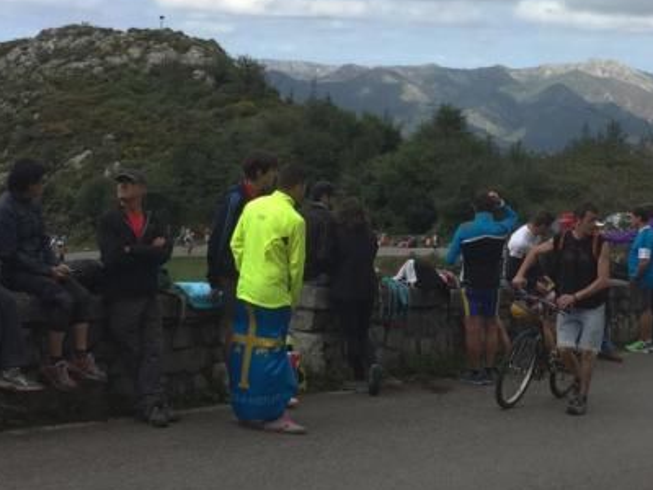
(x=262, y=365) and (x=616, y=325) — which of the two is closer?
(x=262, y=365)

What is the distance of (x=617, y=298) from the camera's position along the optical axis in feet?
51.0

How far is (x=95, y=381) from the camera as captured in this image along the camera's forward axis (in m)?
8.59

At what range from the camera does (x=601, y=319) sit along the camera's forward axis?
1006 cm

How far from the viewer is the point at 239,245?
8.62m

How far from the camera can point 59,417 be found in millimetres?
8287

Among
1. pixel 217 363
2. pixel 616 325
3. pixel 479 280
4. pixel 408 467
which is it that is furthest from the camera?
pixel 616 325

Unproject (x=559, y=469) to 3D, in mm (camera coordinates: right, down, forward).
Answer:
(1657, 1594, 7888)

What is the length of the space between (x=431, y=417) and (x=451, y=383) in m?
1.77

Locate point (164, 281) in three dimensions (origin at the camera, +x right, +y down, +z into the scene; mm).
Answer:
(-1234, 273, 8843)

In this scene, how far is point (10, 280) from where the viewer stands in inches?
322

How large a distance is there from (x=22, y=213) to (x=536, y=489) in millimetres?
4062

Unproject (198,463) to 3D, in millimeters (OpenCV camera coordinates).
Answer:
(-797, 1380, 7373)

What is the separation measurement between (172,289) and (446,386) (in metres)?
3.14

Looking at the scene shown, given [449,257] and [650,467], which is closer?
[650,467]

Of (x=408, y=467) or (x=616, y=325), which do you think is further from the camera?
(x=616, y=325)

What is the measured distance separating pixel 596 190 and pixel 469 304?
211 feet

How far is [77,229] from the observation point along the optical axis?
6207 cm

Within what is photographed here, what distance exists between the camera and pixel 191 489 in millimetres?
6780

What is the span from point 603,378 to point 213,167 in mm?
59880

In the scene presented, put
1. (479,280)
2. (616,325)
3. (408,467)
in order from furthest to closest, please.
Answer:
(616,325) → (479,280) → (408,467)

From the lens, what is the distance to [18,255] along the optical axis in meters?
8.14

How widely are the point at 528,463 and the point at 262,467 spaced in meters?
1.97
